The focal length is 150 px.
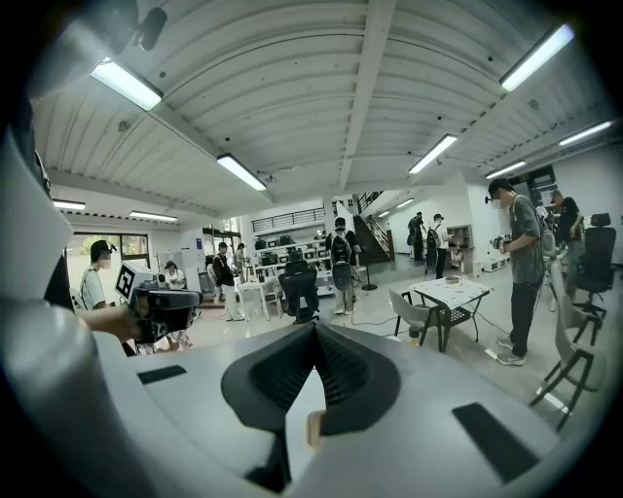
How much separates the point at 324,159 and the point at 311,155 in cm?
31.7

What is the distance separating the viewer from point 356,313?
8.606 feet

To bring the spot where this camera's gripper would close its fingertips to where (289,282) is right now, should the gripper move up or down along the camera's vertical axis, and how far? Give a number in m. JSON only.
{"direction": "down", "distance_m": 0.384}

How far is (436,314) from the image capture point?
1.06 m

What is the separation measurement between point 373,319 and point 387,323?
0.911 ft

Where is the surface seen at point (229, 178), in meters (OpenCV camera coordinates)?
(-1.758, -1.510, 2.650)

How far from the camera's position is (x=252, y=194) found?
11.844 feet

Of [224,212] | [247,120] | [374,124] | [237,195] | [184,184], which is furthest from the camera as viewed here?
[224,212]

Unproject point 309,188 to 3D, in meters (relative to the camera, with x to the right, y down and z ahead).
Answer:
(-0.130, -1.782, 3.999)

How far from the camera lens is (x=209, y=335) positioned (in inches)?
92.27

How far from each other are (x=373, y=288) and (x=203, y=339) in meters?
4.10

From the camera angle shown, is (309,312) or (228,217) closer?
(309,312)

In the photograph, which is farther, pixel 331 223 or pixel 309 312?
pixel 331 223

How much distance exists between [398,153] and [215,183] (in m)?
3.92

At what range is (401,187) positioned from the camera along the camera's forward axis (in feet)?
12.64

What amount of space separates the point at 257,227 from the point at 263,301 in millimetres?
2901

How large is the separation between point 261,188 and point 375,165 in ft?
8.57

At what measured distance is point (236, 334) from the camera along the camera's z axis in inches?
93.79

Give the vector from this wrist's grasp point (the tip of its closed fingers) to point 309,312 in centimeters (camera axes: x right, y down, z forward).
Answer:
(-6.1, 87.4, 200.0)

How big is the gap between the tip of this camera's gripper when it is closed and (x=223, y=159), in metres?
2.23

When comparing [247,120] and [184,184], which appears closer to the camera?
[247,120]

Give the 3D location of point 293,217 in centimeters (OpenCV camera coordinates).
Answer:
(-66.5, -110.5, 477.4)

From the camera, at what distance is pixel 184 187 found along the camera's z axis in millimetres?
2400

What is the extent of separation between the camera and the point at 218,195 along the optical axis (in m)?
3.25

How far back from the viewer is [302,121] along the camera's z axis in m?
1.60

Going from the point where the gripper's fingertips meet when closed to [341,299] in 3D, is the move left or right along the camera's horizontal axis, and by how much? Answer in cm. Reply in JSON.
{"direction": "right", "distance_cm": 53.1}

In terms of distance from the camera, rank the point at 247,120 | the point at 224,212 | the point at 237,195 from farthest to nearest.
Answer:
the point at 224,212 → the point at 237,195 → the point at 247,120
